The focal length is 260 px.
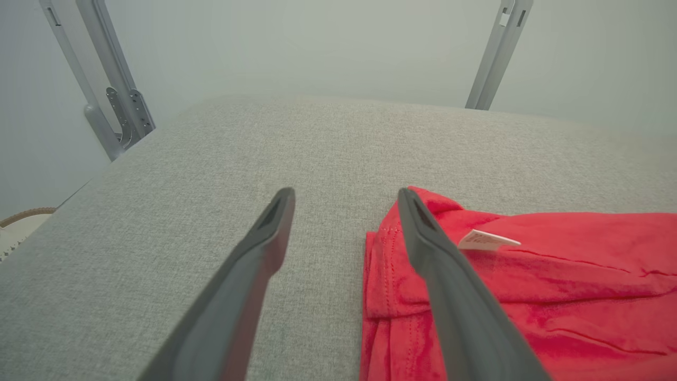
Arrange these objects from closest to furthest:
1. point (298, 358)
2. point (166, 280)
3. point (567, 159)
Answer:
point (298, 358), point (166, 280), point (567, 159)

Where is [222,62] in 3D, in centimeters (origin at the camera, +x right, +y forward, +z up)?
(-32.5, 70.4, 32.3)

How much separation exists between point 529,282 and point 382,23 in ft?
2.109

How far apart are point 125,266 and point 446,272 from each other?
0.220 m

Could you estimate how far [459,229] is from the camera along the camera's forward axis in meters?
0.201

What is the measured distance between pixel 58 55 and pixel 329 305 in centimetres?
84.3

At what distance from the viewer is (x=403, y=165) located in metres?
0.277

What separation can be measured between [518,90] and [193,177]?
2.678 feet

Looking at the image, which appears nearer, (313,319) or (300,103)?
(313,319)

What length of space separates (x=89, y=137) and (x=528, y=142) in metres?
0.976

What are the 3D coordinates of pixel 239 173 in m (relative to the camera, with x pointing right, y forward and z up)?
(-0.103, 0.261, 0.006)

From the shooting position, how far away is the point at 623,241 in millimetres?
190

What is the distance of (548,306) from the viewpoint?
16.2cm

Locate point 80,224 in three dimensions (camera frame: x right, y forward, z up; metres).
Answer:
(-0.228, 0.214, -0.040)

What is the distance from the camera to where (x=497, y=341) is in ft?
0.176

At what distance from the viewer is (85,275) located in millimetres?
175

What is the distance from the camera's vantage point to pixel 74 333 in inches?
5.85

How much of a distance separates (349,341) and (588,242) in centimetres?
19.0

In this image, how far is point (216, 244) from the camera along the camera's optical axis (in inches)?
7.74

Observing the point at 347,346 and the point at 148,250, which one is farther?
the point at 148,250

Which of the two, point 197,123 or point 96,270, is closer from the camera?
point 96,270

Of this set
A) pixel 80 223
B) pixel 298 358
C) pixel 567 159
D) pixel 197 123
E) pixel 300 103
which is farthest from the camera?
pixel 300 103

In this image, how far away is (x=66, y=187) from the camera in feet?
2.002
